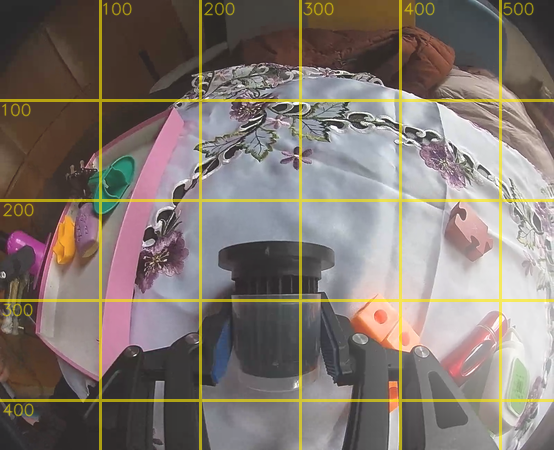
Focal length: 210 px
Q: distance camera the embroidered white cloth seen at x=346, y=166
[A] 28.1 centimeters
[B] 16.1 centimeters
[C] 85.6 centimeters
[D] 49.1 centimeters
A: B
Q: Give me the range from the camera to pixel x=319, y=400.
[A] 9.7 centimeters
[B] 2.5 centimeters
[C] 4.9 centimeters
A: A
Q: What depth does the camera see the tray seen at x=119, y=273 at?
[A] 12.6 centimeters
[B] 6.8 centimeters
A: A
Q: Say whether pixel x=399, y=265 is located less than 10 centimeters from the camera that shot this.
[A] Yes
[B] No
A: B
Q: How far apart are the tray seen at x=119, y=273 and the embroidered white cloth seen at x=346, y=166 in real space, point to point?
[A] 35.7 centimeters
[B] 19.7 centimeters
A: B
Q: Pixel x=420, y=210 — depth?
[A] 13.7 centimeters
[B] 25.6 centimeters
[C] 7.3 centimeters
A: A
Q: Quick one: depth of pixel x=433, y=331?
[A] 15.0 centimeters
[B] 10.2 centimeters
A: B
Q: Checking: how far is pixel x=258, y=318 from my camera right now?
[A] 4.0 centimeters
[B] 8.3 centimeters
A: B
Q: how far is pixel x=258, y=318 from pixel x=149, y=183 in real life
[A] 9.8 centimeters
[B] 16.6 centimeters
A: B
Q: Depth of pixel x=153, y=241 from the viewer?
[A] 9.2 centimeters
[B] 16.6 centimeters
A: B
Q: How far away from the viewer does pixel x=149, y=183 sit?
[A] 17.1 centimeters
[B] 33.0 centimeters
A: A
